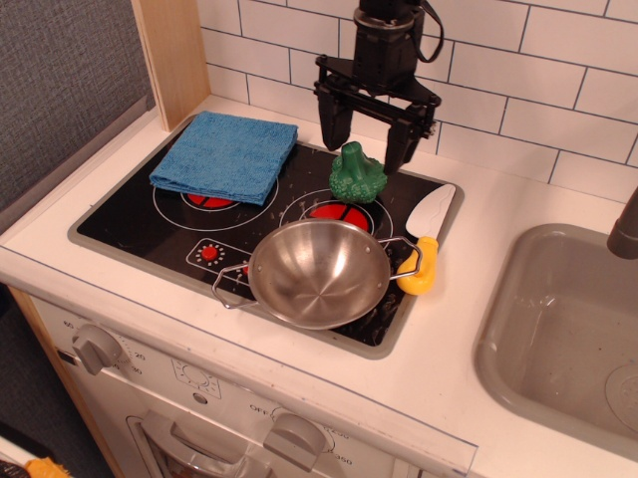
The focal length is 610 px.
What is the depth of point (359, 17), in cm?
39.9
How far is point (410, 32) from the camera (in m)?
0.416
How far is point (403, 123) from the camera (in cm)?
42.1
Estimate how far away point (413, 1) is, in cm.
38.8
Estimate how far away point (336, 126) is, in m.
0.472
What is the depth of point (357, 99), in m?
0.447
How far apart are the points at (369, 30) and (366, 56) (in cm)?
2.4
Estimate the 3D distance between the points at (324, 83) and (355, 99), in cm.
2.7
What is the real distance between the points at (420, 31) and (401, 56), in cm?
2.5
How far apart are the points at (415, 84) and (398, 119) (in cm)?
3.1
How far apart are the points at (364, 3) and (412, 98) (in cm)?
6.9
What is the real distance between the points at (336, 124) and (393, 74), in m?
0.067
